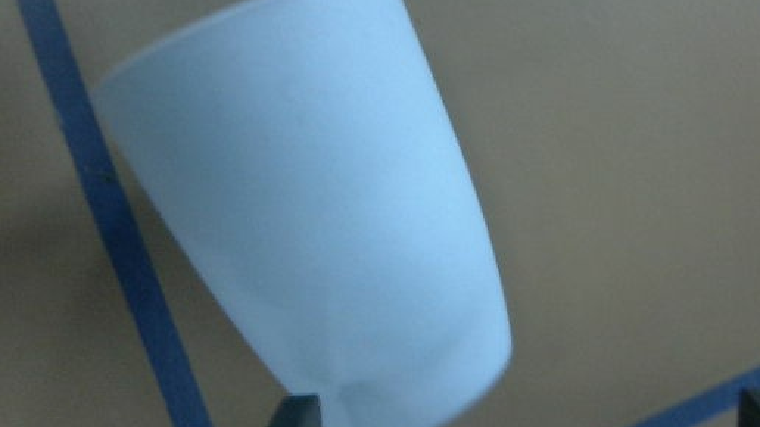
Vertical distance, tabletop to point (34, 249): 0.0 in
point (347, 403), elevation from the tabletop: 1.4 in
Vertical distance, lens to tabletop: 8.5 in
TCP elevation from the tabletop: 2.3 in
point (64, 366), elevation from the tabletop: 0.0 in
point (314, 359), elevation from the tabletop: 1.6 in
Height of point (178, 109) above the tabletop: 2.0 in
